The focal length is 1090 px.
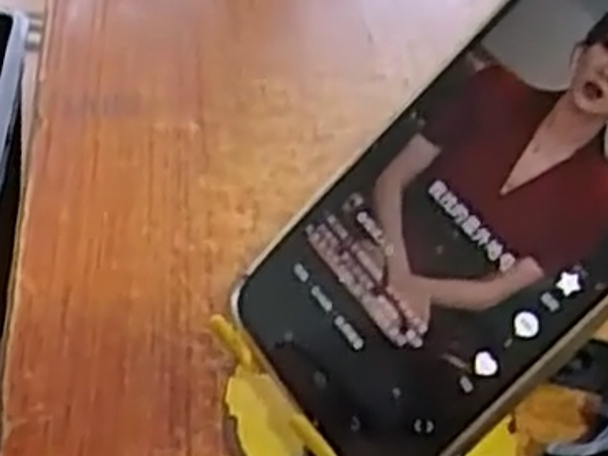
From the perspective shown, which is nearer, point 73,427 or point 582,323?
point 582,323

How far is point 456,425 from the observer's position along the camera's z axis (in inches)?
11.14

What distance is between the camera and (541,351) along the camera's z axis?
0.906 feet

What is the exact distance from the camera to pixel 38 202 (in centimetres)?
40.1

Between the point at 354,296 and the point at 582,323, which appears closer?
the point at 582,323

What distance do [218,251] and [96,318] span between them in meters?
0.055

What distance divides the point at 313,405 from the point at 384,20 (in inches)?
11.47

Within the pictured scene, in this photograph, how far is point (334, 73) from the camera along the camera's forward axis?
0.503 metres

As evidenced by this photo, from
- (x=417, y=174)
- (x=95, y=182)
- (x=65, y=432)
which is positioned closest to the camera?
(x=417, y=174)

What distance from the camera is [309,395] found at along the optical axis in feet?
1.010

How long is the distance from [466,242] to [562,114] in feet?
0.137

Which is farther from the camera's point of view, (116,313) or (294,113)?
(294,113)

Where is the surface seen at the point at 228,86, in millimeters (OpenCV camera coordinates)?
(-34, -63, 482)

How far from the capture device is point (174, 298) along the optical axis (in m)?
0.379

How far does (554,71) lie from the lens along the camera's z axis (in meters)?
0.291

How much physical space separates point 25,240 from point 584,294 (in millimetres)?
203

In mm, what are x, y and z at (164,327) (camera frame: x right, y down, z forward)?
(-47, 34, 367)

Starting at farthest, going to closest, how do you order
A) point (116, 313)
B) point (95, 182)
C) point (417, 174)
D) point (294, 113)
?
point (294, 113) > point (95, 182) > point (116, 313) > point (417, 174)

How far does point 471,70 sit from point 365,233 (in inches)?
2.13

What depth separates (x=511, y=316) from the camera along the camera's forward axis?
0.282 metres

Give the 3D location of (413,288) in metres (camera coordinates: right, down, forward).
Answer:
(0.030, 0.016, 0.298)

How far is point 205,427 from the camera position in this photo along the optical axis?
34.0cm

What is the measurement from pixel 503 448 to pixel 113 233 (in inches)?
6.10
